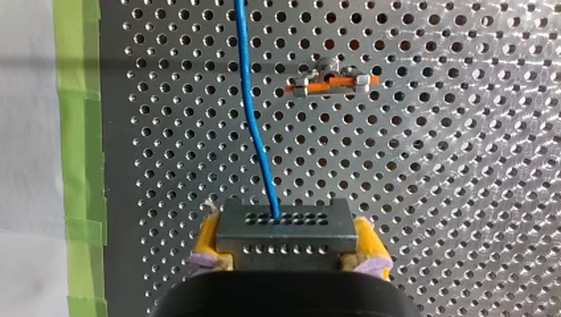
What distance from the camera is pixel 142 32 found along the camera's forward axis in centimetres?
33.6

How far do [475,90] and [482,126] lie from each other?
30 mm

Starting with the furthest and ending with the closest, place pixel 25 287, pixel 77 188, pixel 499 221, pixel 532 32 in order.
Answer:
pixel 25 287, pixel 77 188, pixel 499 221, pixel 532 32

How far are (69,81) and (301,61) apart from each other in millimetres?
207

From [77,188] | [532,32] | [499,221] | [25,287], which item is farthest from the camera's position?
[25,287]

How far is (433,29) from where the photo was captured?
312 millimetres

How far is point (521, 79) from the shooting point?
0.32 m

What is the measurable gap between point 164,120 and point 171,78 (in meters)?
0.04

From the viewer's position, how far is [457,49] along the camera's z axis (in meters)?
0.32

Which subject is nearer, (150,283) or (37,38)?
(37,38)

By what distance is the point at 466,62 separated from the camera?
0.32m

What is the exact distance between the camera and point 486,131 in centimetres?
32.9

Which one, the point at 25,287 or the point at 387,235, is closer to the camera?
the point at 387,235

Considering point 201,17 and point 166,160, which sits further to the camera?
point 166,160

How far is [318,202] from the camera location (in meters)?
0.37

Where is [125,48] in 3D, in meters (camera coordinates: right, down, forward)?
(-0.134, -0.104, 0.342)

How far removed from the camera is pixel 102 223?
39.3 centimetres

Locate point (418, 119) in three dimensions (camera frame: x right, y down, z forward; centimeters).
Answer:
(11.5, -4.2, 33.6)

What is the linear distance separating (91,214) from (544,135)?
1.348 feet

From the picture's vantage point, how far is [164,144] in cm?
36.2

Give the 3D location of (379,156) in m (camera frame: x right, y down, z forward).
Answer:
(0.084, -0.011, 0.347)

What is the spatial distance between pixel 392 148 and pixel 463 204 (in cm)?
8.0

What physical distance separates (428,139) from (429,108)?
0.084 ft
